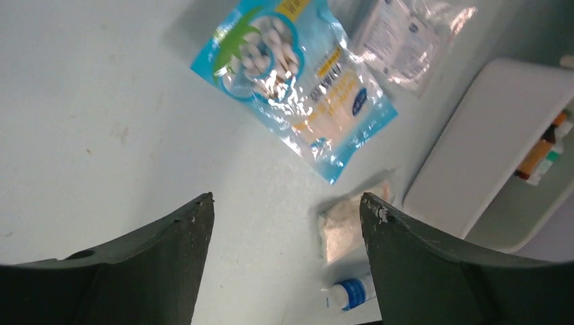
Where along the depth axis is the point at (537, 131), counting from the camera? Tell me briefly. The estimated depth of the point at (537, 131) from the camera is 26.8 cm.
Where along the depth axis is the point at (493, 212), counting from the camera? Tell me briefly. The estimated depth of the point at (493, 212) from the camera is 49.7 cm.
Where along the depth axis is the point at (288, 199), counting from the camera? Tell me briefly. The estimated depth of the point at (288, 199) from the camera is 27.8 cm.
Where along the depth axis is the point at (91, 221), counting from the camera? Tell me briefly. The estimated depth of the point at (91, 221) from the camera is 19.9 cm.
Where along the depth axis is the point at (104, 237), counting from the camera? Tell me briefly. The estimated depth of the point at (104, 237) from the camera is 21.0 cm.
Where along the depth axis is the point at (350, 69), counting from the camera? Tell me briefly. The estimated depth of the point at (350, 69) from the camera is 22.2 cm.
